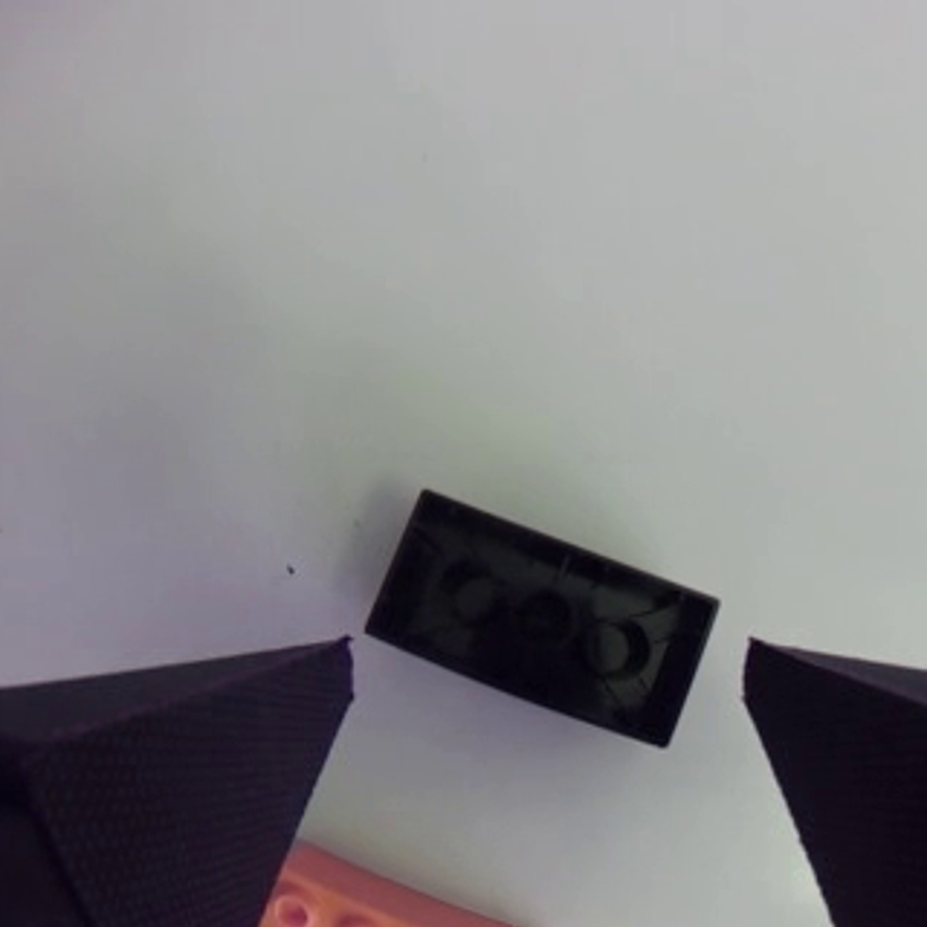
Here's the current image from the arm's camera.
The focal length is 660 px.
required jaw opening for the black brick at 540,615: 3.2 cm
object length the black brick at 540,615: 6.4 cm
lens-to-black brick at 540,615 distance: 12.6 cm
